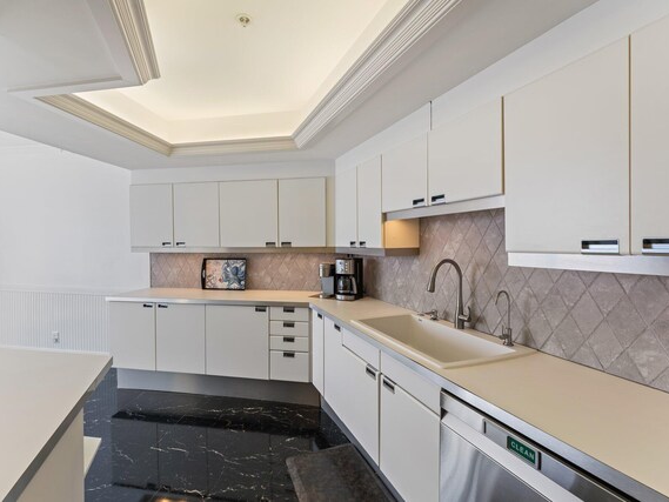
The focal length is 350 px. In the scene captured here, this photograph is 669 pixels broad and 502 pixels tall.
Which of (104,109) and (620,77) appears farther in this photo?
(104,109)

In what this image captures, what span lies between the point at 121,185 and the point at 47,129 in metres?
1.57

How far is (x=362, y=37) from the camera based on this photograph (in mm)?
2036

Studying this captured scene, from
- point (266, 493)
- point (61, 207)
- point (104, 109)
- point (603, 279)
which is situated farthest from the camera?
point (61, 207)

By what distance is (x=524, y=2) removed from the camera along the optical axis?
3.97 feet

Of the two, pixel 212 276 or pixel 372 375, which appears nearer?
pixel 372 375

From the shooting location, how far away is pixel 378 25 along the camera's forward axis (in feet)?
6.17

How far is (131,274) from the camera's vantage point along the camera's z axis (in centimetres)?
417

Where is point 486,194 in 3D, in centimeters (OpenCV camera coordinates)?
(69, -26, 159)

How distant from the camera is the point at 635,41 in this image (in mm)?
1025

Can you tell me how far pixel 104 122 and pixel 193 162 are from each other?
43.0 inches

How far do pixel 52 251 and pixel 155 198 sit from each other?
171 centimetres

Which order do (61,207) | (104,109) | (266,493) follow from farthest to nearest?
1. (61,207)
2. (104,109)
3. (266,493)

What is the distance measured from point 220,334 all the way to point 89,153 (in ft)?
6.63

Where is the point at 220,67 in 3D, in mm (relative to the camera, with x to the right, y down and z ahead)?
(-780, -1257, 2422)

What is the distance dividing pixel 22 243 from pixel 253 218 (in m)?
3.13

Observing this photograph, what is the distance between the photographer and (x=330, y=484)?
206cm

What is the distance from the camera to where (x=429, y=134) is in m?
1.99

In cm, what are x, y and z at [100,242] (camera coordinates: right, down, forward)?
(-277, -10, 420)

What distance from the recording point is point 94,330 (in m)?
4.23

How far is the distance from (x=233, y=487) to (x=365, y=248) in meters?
1.82

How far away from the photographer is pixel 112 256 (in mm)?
4190

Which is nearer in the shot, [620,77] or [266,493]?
[620,77]
